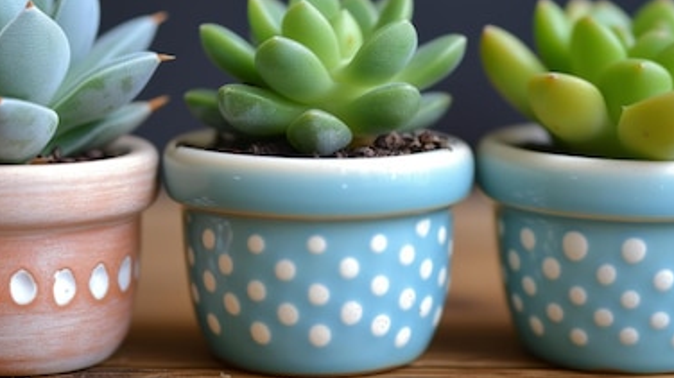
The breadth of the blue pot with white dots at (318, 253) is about 6.3cm.
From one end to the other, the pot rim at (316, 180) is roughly 7.2cm.
